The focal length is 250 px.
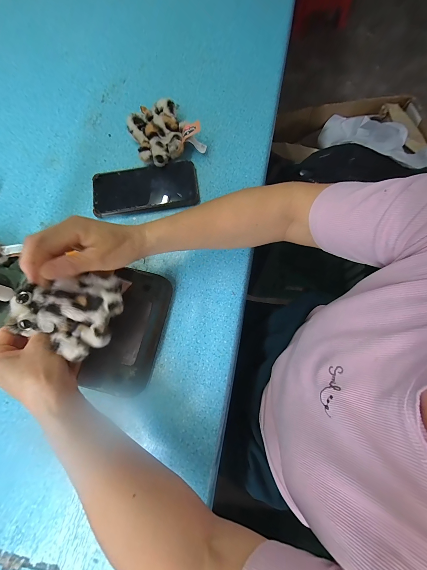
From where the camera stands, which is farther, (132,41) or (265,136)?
(132,41)

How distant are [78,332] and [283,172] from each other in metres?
0.493

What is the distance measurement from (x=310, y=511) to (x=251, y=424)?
0.733 feet

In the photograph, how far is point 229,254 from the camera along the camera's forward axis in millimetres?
376

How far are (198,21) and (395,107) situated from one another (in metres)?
0.747

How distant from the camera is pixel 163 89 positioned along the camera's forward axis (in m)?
0.467

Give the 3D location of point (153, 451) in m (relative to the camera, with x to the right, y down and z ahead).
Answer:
(-0.075, 0.208, 0.312)

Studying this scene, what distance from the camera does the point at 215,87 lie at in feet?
1.509

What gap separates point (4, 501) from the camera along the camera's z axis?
30.4 cm

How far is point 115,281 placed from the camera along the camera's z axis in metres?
0.285

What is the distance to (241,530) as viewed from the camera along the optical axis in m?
0.226

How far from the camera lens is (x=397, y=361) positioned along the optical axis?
0.184 m

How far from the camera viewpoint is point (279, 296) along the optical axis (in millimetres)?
1124

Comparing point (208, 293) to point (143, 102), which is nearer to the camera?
point (208, 293)

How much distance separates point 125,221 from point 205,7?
58.3 cm

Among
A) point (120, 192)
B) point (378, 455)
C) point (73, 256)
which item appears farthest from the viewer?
point (120, 192)

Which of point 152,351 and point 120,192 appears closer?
point 152,351

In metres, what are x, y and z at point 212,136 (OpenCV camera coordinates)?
(-0.003, -0.258, 0.434)

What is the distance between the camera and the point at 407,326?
0.185 m

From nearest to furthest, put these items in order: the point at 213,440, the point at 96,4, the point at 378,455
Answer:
the point at 378,455
the point at 213,440
the point at 96,4

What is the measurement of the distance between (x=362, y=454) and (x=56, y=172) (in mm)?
553

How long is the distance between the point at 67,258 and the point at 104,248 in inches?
1.35

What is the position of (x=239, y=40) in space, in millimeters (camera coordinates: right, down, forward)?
(50, -473, 484)
